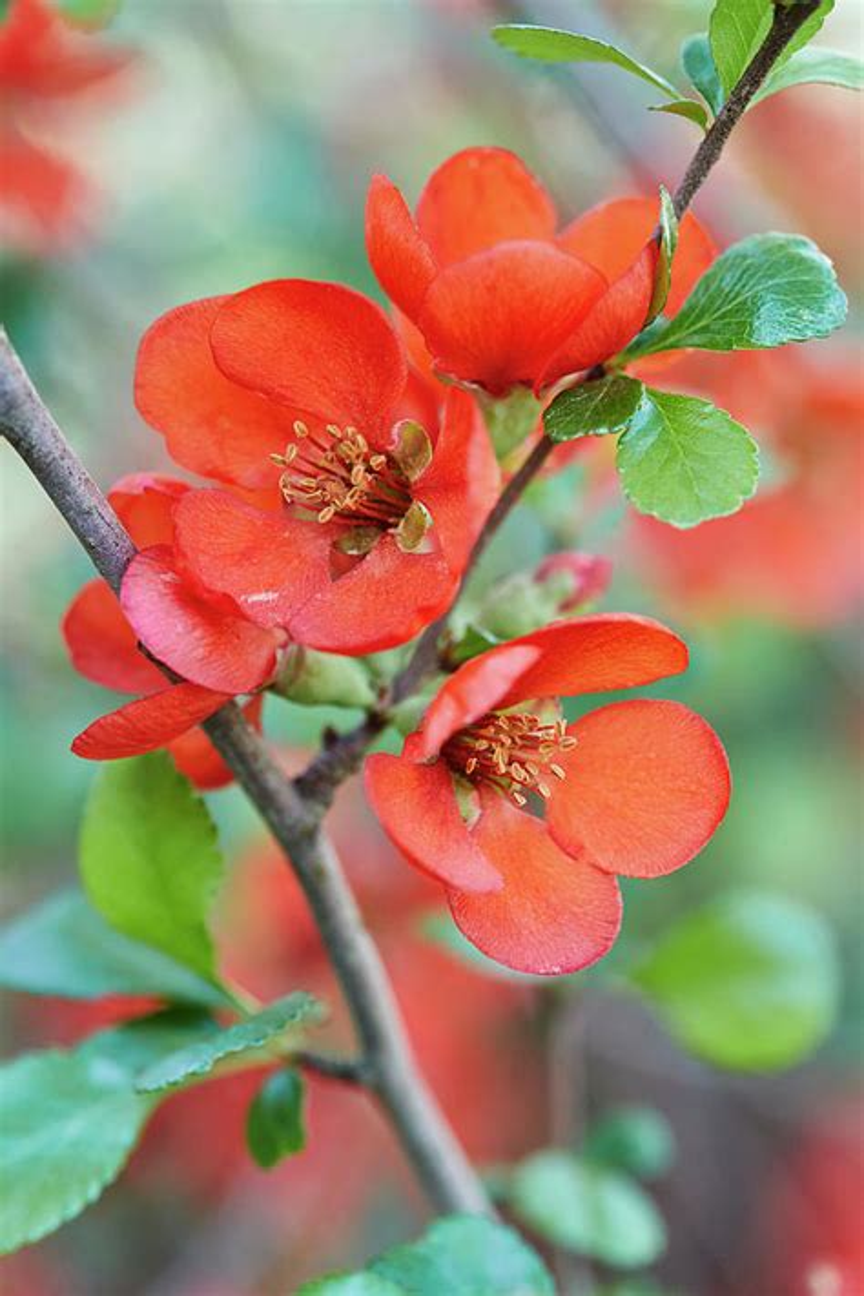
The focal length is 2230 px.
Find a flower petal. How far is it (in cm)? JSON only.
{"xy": [314, 350], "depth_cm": 23.9}
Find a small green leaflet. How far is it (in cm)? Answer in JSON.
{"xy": [152, 857], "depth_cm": 27.5}
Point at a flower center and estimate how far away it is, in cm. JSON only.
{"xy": [341, 478], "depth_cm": 25.3}
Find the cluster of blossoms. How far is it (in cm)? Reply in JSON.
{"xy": [401, 534], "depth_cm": 24.6}
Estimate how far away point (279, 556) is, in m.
0.244
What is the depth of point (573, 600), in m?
0.272
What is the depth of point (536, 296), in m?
0.224
